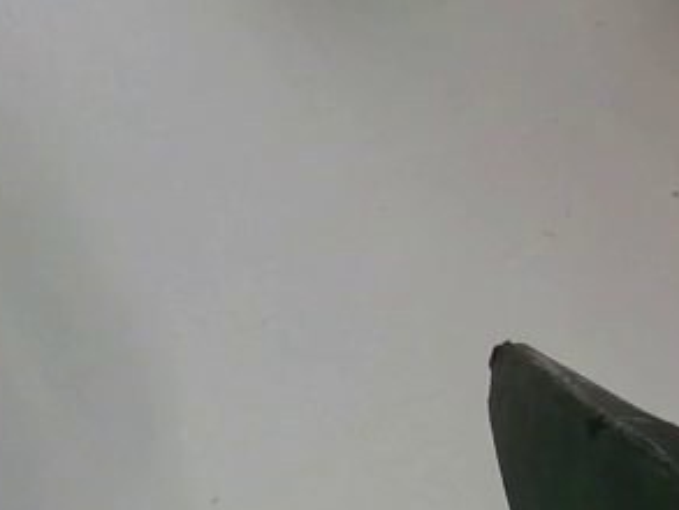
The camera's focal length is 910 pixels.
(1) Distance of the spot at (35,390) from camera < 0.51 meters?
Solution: Yes
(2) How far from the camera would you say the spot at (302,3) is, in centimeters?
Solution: 40.0
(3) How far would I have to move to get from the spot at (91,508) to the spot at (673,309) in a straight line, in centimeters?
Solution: 27.3
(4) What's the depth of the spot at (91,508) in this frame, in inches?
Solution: 13.1
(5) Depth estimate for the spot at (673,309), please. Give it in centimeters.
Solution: 43.1
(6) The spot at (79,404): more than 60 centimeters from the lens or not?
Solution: No
